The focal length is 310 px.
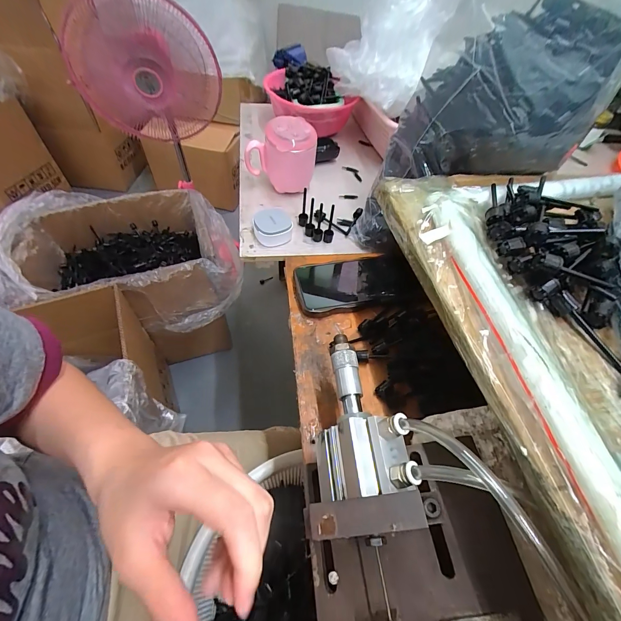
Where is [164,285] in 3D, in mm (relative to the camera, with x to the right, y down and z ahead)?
(-355, -60, 766)

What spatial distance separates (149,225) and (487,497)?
1.08 meters

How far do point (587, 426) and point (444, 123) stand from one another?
0.31 metres

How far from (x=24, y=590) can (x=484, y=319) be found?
1.209ft

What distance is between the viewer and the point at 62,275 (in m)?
0.94

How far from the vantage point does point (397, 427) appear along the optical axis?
0.722 feet

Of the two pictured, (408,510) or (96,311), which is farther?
(96,311)

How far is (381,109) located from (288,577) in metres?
0.72

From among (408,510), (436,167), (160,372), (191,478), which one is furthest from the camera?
(160,372)

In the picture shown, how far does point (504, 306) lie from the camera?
8.71 inches

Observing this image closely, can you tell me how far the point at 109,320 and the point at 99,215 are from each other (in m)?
0.36

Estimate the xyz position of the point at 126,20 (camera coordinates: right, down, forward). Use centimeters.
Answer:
(-43.2, -68.2, 73.9)

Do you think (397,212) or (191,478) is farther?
(397,212)

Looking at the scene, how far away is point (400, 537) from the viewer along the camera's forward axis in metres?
0.24

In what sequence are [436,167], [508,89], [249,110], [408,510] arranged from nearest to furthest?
1. [408,510]
2. [508,89]
3. [436,167]
4. [249,110]

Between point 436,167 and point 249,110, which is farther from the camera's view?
point 249,110

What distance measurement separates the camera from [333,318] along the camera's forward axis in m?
0.40

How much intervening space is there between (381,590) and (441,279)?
0.23 meters

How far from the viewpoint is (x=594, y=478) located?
15.8cm

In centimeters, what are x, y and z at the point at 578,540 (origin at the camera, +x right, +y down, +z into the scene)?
(13.2, 11.4, 15.5)

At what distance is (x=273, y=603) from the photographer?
0.39 m

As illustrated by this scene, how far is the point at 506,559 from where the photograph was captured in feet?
0.72

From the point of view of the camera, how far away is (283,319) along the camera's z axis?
1.25 meters
